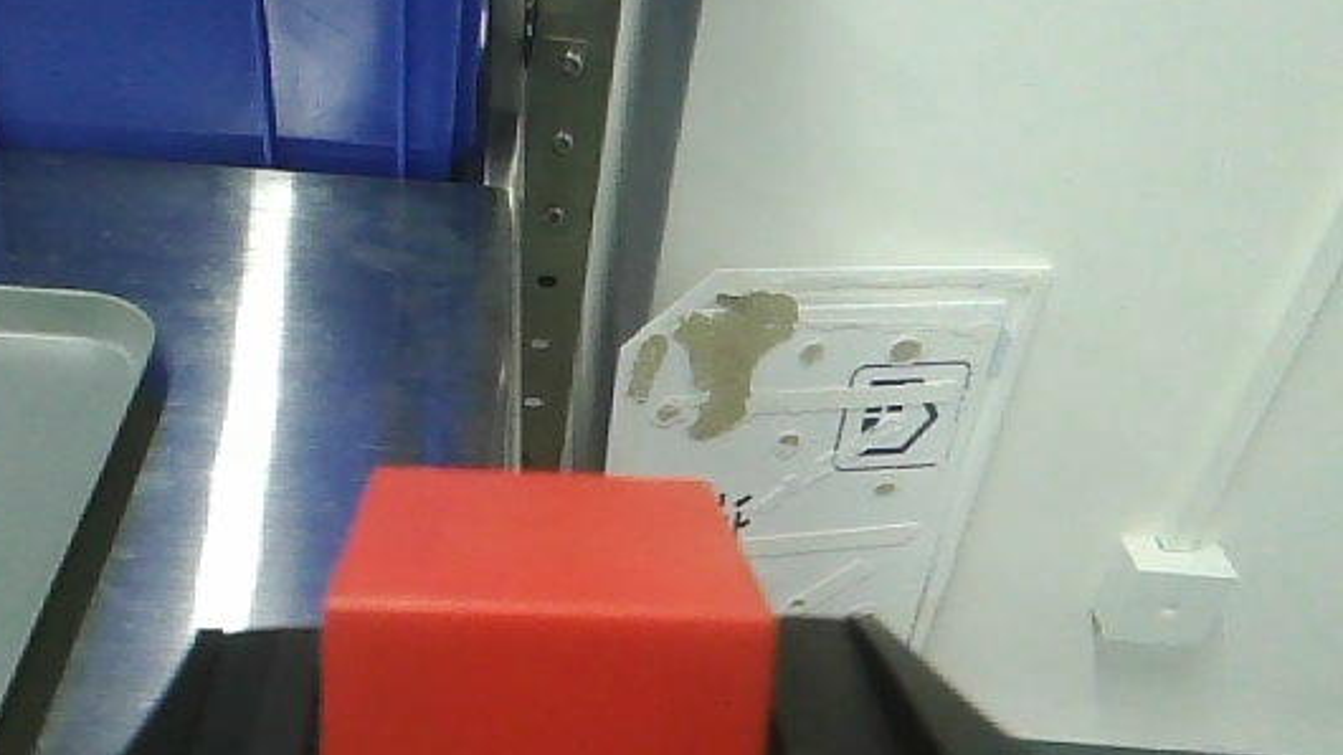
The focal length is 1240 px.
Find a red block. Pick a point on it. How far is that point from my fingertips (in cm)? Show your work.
Where the fingertips would meet: at (538, 678), depth ≈ 12.0 cm
Red block: at (551, 639), depth ≈ 8.7 cm
Ahead = object depth - fingertip depth = 8.7 - 12.0 = -3.3 cm
Right of the fingertips ≈ 0.1 cm
Down from the fingertips ≈ -1.1 cm
Distance = √(ahead² + right² + down²) = √((-3.3)² + 0.1² + (-1.1)²) = 3.5 cm
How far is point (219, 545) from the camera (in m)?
0.385
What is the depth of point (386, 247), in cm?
54.0
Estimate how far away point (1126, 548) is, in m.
1.054
